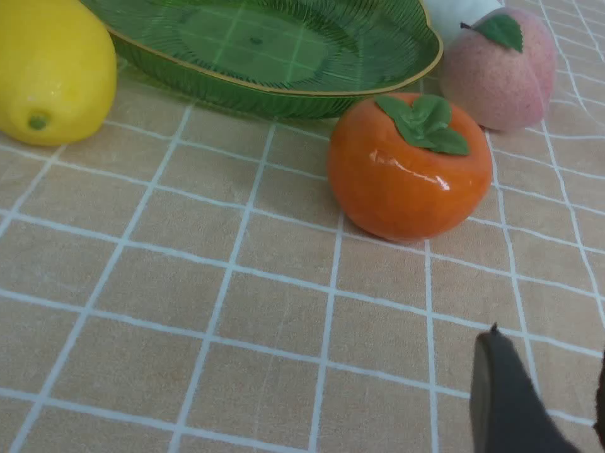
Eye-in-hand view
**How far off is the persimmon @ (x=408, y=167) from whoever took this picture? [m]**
Depth: 0.258 metres.

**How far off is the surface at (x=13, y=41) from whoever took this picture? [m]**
Depth: 0.254 metres.

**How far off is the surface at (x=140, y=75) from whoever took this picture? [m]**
Depth: 0.352 metres.

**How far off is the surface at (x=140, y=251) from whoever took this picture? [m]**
Depth: 0.259 metres.

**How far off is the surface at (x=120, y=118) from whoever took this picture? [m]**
Depth: 0.322 metres.

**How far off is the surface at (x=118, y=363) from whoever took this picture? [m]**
Depth: 0.219 metres.

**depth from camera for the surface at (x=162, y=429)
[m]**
0.205 metres, roughly.

